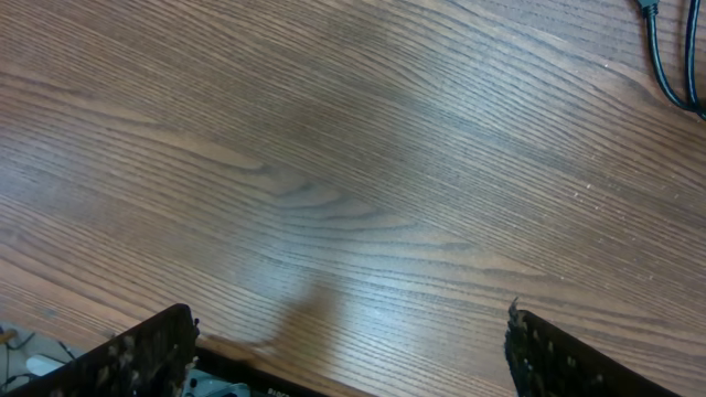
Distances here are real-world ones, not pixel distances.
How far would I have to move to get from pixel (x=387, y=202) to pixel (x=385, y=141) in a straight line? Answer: About 0.050 metres
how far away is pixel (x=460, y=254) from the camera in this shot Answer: About 0.302 metres
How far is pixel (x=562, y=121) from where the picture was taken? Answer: About 0.263 metres
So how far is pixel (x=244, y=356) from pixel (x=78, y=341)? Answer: About 0.180 metres
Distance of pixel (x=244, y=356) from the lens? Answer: About 0.356 metres
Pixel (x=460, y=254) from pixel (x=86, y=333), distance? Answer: About 0.384 metres
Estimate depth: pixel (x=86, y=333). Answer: About 0.367 metres
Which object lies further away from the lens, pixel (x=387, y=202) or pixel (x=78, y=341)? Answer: Pixel (x=78, y=341)
